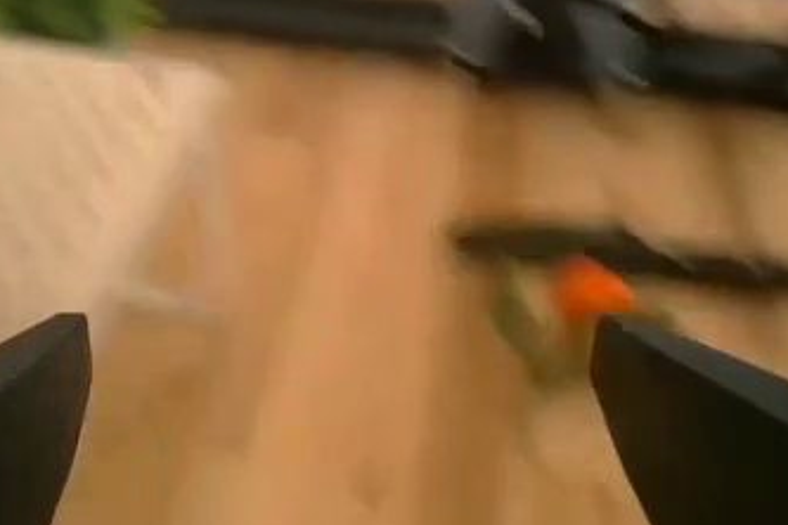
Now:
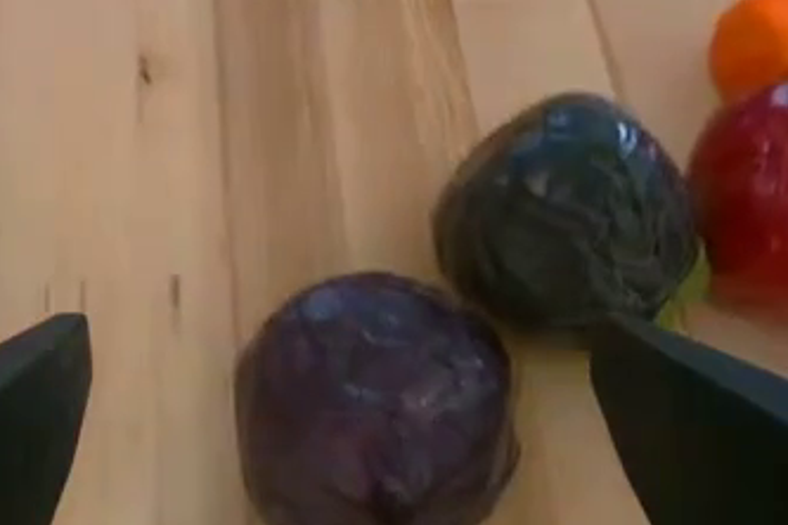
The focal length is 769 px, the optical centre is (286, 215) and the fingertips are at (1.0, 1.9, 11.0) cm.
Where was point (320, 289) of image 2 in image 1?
out of view
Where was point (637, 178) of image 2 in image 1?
out of view
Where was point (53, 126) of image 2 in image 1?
[285, 512]
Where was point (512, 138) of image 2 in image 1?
out of view
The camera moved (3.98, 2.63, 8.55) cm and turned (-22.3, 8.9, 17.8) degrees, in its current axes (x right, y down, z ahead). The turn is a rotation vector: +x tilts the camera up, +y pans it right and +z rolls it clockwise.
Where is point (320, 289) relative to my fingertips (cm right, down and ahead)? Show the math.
In image 1: out of view, so can't triangulate
Estimated depth ≈ 17.0 cm
Right of the camera = (x - centre x) * depth / focal length = (320 - 286) * 17.0 / 769 = 0.8 cm
Down from the camera = (y - centre y) * depth / focal length = (289 - 215) * 17.0 / 769 = 1.6 cm
Offset = (right, down, depth) - fingertips = (0.8, 1.6, 17.0) - (1.0, 1.9, 11.0) = (-0.2, -0.3, 6.0) cm
Between the fingers? no
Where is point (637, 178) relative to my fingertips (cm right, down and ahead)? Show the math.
In image 1: out of view, so can't triangulate
Estimated depth ≈ 16.5 cm
Right of the camera = (x - centre x) * depth / focal length = (637 - 286) * 16.5 / 769 = 7.5 cm
Down from the camera = (y - centre y) * depth / focal length = (178 - 215) * 16.5 / 769 = -0.8 cm
Offset = (right, down, depth) - fingertips = (7.5, -0.8, 16.5) - (1.0, 1.9, 11.0) = (6.5, -2.7, 5.5) cm
Between the fingers? no
